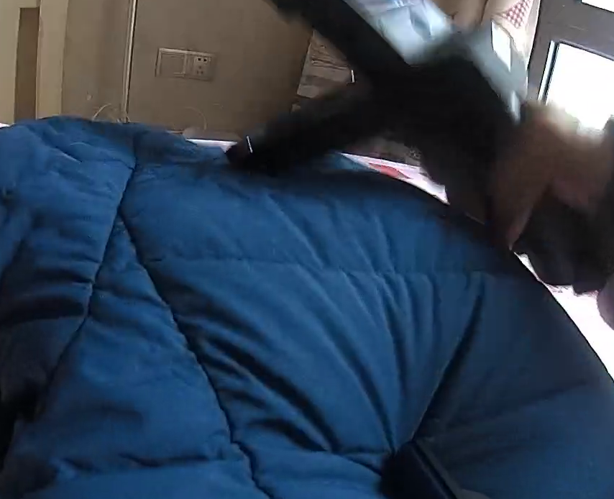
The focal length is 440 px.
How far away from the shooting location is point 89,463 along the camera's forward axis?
0.070 meters

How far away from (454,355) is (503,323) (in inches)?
0.93

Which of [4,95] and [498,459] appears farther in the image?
[4,95]

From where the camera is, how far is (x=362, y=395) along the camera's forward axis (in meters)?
0.107

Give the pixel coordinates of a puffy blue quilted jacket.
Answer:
(280,326)

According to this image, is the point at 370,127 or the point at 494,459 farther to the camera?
the point at 370,127

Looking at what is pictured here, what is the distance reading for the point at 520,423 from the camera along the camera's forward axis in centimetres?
11.3

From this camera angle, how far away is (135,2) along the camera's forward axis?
1.003 metres

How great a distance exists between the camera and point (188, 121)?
1242 millimetres

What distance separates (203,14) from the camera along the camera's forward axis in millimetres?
1116

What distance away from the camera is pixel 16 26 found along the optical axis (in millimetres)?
842

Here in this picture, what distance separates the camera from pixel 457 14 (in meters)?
0.713

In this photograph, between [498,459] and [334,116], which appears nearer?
[498,459]

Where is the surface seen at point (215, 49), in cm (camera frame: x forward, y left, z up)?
(118.5, 23.4, 59.5)

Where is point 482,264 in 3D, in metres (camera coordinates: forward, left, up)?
(0.149, -0.062, -0.003)

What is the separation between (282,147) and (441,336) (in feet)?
0.308

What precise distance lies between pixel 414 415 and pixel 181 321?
0.219 ft

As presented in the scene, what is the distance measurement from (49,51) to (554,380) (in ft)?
3.941
